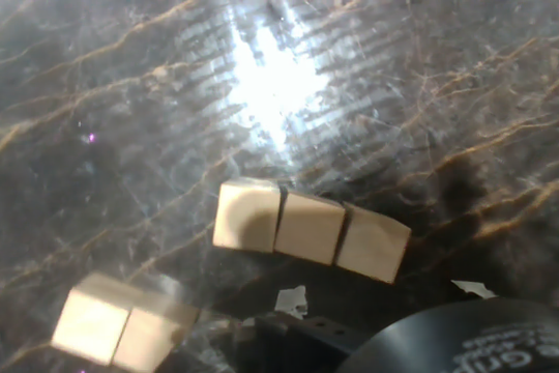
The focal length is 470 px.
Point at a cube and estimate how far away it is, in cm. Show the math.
Location: (376, 238)
Edges: (360, 272), (379, 214)
Apparent span = √((379 - 360)² + (272 - 214)²) = 61 px
Physical span ≈ 3.1 cm
Depth = focal length × physical span / apparent span = 470 × 3.1 / 61 = 23.9 cm
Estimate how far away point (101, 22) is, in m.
0.247
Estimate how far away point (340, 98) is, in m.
0.258
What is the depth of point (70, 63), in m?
0.247
